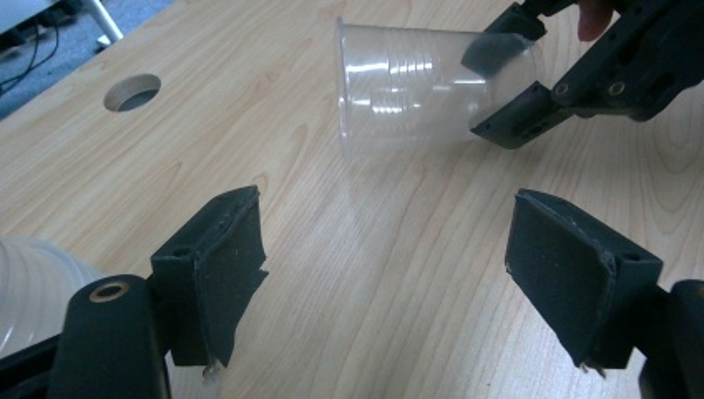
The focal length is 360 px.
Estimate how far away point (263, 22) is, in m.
0.353
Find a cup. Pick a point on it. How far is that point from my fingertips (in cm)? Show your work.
Where the fingertips would meet: at (382, 223), depth ≈ 11.4 cm
Cup: at (425, 80), depth ≈ 17.1 cm
Ahead = object depth − fingertip depth = 17.1 − 11.4 = 5.7 cm
Right of the fingertips ≈ 2.5 cm
Down from the fingertips ≈ -6.4 cm
Straight-line distance = √(ahead² + right² + down²) = √(5.7² + 2.5² + (-6.4)²) = 8.9 cm
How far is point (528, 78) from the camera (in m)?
0.174
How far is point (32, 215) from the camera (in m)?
0.242
